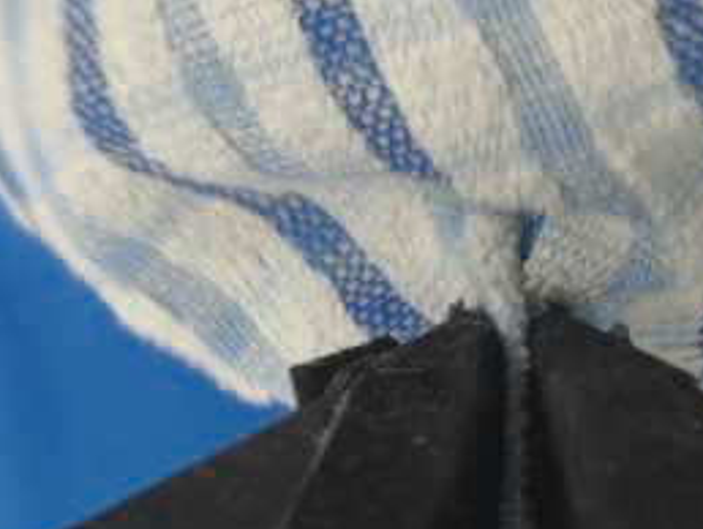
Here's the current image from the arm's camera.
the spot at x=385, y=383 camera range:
13 centimeters
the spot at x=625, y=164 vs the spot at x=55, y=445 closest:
the spot at x=625, y=164
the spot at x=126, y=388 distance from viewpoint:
20 centimeters
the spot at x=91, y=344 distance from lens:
20 centimeters
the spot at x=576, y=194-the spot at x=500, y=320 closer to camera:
the spot at x=500, y=320
